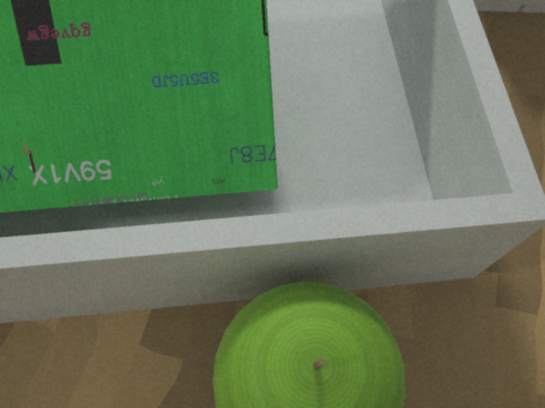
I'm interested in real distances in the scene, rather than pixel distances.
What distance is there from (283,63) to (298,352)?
0.621 feet

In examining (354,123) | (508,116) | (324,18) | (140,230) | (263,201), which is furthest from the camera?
(324,18)

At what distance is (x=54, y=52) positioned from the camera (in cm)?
18.9

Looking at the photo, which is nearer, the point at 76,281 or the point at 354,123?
the point at 76,281

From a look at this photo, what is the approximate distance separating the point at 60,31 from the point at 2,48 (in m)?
0.02

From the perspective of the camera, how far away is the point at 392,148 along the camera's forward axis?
0.905ft

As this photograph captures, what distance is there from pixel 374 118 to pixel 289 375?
0.17 meters

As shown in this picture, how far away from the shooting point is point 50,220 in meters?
0.26

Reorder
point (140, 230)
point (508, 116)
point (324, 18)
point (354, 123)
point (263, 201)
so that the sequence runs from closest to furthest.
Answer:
point (140, 230) → point (508, 116) → point (263, 201) → point (354, 123) → point (324, 18)

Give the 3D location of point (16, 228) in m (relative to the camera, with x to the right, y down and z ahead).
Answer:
(-0.130, 0.012, 0.253)

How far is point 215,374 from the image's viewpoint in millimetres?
185

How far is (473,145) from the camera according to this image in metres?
0.21

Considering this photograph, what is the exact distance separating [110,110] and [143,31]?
0.03 metres

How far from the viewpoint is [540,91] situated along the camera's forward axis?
298 millimetres

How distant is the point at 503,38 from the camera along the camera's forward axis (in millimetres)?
315

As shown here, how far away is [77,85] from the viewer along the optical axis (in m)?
0.19

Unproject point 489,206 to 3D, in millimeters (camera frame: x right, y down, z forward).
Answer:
(79, 1, 182)

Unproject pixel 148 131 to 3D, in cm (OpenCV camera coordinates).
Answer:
(-5.0, -3.0, 20.2)

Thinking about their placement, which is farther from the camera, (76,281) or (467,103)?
(467,103)

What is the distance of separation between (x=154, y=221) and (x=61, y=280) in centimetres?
7.3

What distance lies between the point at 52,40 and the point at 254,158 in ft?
0.29

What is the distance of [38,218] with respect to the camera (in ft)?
0.84
